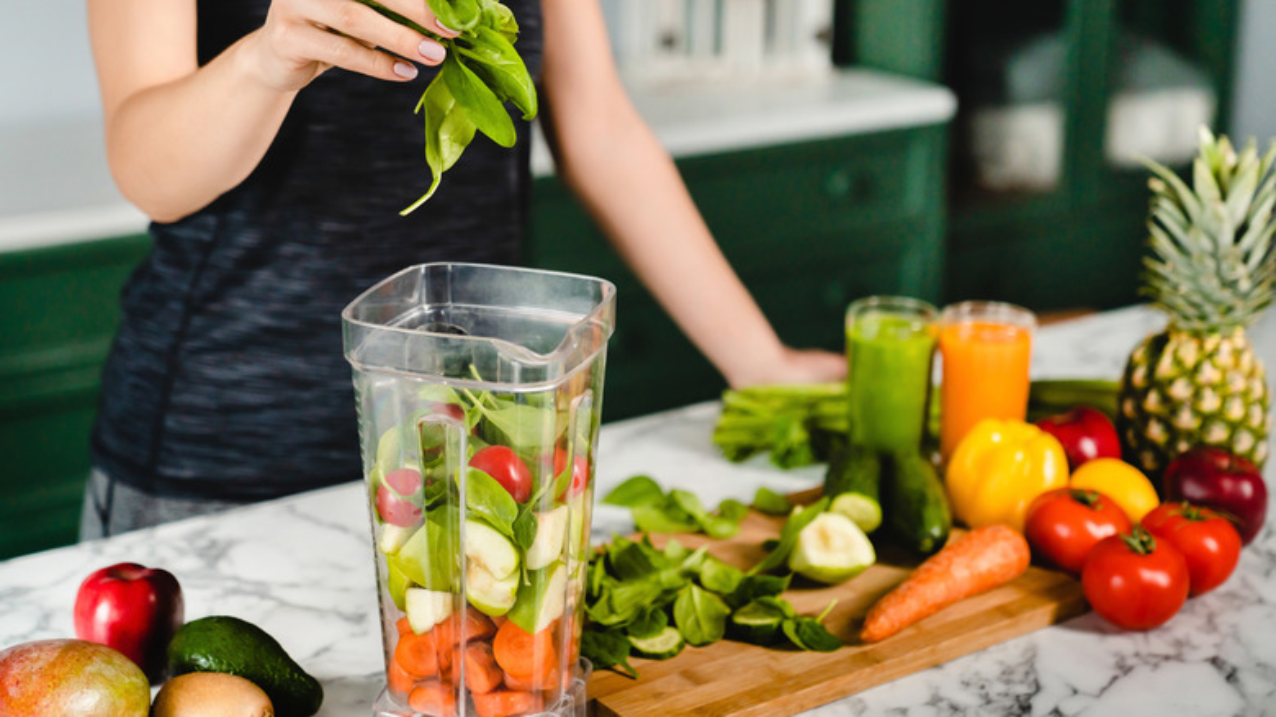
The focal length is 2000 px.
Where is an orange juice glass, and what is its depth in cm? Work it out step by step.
Pixel: (982, 365)
Opposite edges: (946, 459), (998, 302)
Apparent size = √((998 - 946)² + (459 - 302)²) = 165 px
Real size ≈ 12.9 cm
Distance = focal length · real size / apparent size = 2000 · 12.9 / 165 = 156.4 cm
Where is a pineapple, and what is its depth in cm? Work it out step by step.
Pixel: (1203, 311)
Opposite edges: (1157, 475), (1226, 138)
Apparent size = √((1226 - 1157)² + (475 - 138)²) = 344 px
Real size ≈ 25.8 cm
Distance = focal length · real size / apparent size = 2000 · 25.8 / 344 = 150.0 cm
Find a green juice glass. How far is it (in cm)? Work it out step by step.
Pixel: (889, 370)
Opposite edges: (885, 450), (892, 297)
Apparent size = √((892 - 885)² + (450 - 297)²) = 153 px
Real size ≈ 12.1 cm
Distance = focal length · real size / apparent size = 2000 · 12.1 / 153 = 158.2 cm
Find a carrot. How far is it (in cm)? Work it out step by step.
Pixel: (949, 578)
Opposite edges: (859, 634), (1023, 537)
Apparent size = √((1023 - 859)² + (634 - 537)²) = 191 px
Real size ≈ 12.9 cm
Distance = focal length · real size / apparent size = 2000 · 12.9 / 191 = 135.1 cm
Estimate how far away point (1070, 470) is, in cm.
152.0
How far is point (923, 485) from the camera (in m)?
1.44
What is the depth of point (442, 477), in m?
1.16
